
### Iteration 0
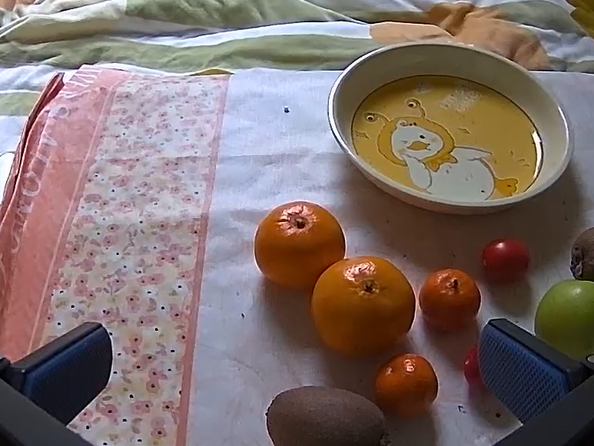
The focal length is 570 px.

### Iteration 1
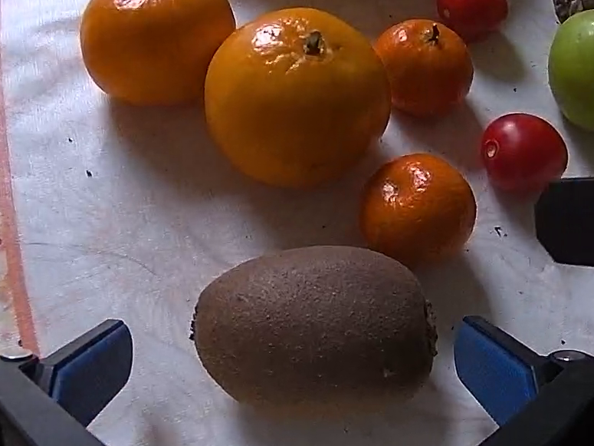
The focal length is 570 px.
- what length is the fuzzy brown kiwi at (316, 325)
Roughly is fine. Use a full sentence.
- The actual length of the fuzzy brown kiwi at (316, 325) is close to 6 cm.
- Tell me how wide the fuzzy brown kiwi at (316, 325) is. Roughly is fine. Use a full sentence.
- The span of the fuzzy brown kiwi at (316, 325) from edge to edge is 4 cm.
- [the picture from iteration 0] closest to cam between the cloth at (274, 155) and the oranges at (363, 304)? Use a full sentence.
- Between the cloth at (274, 155) and the oranges at (363, 304), the one more in the foreground is the oranges.
